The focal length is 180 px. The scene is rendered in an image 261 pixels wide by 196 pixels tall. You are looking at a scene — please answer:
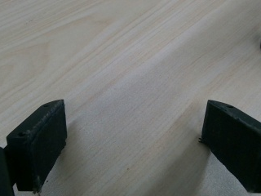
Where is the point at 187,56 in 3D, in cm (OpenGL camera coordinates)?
(4.3, 3.1, -13.7)

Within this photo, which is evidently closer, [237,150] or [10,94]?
[237,150]

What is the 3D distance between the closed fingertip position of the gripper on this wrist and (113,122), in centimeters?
1.6

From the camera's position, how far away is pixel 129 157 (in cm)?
10.0

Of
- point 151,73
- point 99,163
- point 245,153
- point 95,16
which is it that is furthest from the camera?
point 95,16

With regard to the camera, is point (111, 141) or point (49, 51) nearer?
point (111, 141)

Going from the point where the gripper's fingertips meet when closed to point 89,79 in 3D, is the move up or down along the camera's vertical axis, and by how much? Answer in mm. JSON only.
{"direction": "up", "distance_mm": 20}

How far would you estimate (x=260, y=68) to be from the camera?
0.444ft

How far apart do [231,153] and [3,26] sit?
185mm

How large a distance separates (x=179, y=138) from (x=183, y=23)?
101 mm

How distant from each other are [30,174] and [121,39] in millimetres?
114

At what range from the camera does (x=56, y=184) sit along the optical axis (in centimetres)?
9.1

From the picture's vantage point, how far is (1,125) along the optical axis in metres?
0.103

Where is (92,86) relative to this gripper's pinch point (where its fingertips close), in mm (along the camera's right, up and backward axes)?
(-28, 16, -6)

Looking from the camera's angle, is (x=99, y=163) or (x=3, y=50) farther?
(x=3, y=50)

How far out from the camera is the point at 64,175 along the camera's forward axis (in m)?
0.093

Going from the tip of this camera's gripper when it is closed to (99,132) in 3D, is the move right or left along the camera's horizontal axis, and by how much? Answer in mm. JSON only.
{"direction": "left", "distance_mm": 21}

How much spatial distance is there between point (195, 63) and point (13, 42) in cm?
14.3

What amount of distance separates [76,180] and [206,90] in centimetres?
9.9

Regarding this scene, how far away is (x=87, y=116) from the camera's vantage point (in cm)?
11.0

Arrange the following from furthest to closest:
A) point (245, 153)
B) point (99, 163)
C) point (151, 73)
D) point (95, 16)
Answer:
1. point (95, 16)
2. point (151, 73)
3. point (99, 163)
4. point (245, 153)

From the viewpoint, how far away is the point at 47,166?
68mm

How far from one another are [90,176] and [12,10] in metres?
0.161

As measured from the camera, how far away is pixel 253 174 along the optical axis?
0.067 metres

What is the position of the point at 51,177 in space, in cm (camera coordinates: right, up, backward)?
(-4.2, -4.3, -9.2)

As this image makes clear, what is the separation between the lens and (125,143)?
103mm

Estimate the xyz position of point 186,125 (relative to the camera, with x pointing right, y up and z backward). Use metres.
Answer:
(0.034, -0.017, -0.111)
